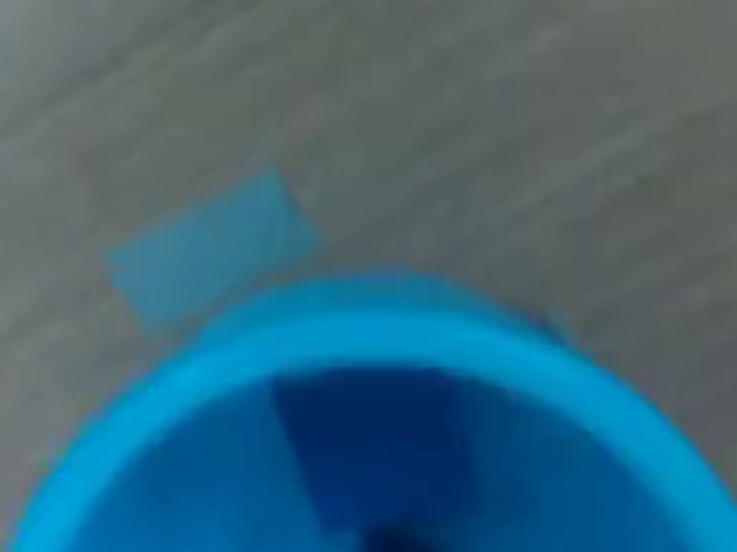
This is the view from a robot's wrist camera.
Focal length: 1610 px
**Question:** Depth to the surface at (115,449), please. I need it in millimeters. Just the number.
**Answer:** 204

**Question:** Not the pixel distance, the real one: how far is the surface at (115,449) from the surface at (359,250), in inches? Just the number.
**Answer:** 3.1

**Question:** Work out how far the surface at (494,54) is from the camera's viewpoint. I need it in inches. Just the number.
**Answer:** 10.5

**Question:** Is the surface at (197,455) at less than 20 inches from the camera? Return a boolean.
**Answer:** True

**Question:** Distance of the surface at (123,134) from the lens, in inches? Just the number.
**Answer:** 10.5

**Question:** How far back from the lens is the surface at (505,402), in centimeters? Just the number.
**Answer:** 26.9

